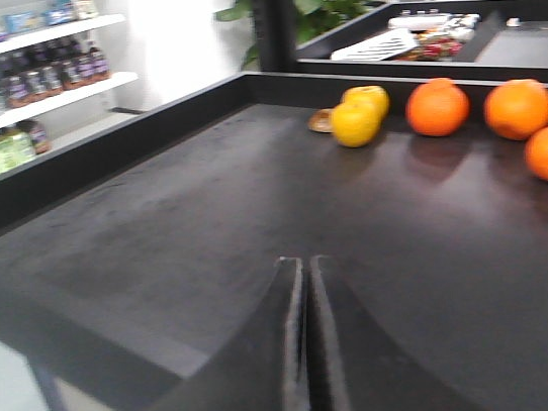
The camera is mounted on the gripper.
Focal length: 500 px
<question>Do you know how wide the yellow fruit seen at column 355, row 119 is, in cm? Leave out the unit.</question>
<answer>8.5</answer>
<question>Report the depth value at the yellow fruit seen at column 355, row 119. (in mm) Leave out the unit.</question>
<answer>838</answer>
